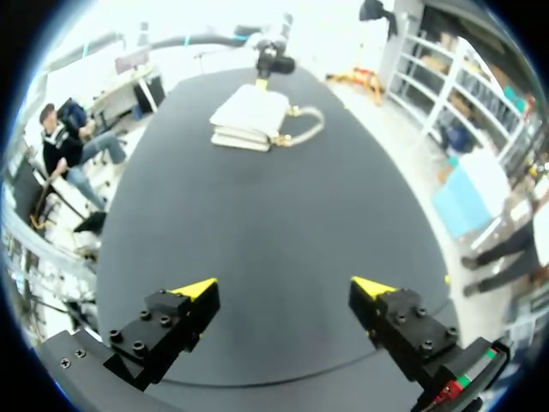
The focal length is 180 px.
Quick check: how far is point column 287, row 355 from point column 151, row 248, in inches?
10.5 inches

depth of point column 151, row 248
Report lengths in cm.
24.3 centimetres

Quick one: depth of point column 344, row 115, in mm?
481 millimetres

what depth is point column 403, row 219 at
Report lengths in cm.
30.3 centimetres

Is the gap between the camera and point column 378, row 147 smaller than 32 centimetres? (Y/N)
N

